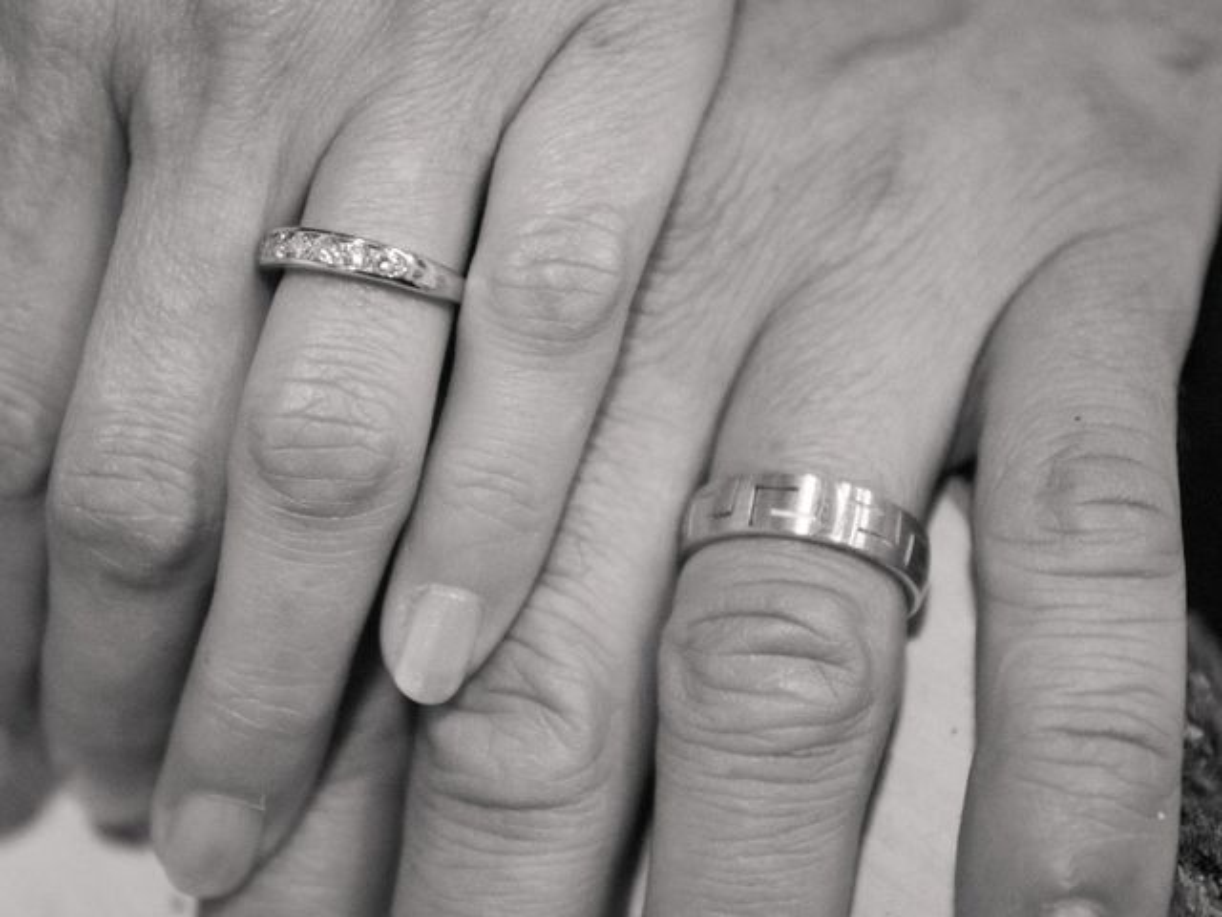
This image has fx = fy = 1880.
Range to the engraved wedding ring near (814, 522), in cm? 17 centimetres or so.
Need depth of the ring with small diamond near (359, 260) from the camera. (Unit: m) Roughly 0.17 metres from the viewpoint.
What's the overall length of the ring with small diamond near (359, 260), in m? I'd put the ring with small diamond near (359, 260) at 0.02 metres.
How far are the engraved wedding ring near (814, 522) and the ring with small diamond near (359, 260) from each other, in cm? My estimate is 5 centimetres.
